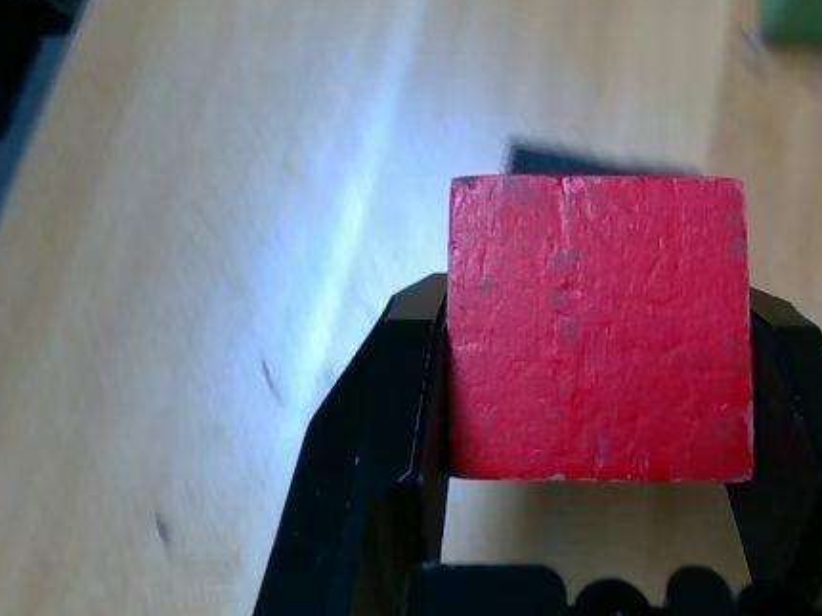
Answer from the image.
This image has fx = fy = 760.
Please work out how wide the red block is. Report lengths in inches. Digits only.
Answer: 1.7
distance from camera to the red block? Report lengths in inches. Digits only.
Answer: 4.1
